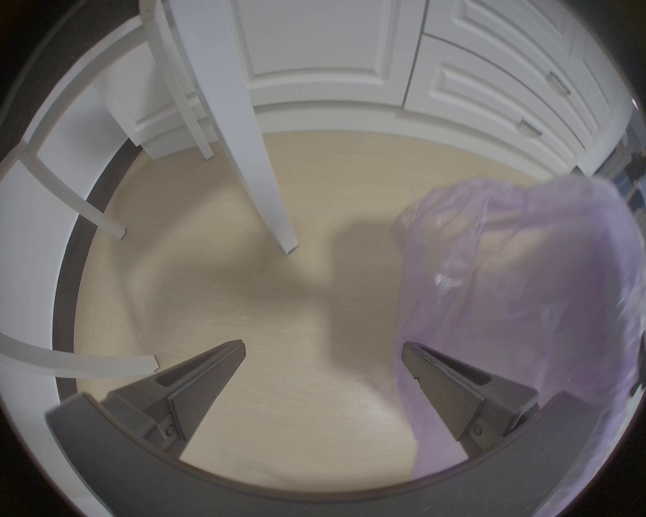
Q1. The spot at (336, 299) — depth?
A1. 242 mm

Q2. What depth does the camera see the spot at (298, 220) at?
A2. 292 mm

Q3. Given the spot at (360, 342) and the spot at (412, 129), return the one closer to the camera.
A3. the spot at (360, 342)

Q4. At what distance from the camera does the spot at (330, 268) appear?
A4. 259 mm

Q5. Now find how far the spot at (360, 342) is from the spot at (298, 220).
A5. 213 mm

